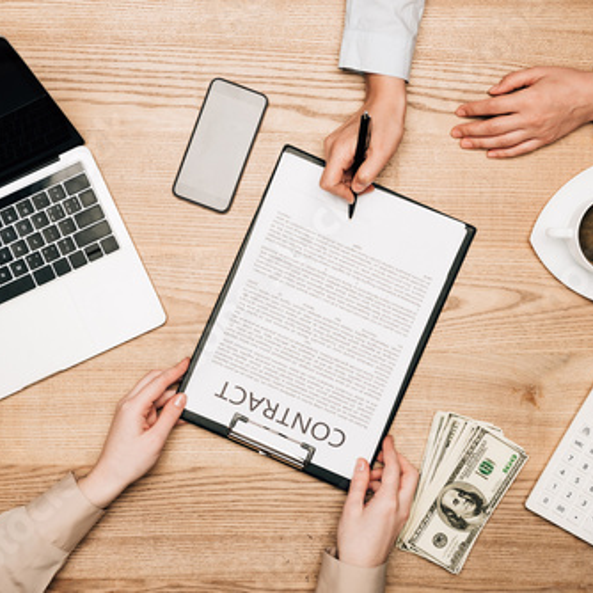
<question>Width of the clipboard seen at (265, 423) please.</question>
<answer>Maybe 21.8 cm.</answer>
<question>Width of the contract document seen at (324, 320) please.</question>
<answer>Maybe 22.2 cm.</answer>
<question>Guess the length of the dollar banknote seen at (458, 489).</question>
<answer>About 15.8 cm, I think.</answer>
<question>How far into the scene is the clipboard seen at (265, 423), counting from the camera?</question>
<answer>Maybe 92.7 cm.</answer>
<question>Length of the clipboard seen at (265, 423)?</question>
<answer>It's 31.1 cm long.</answer>
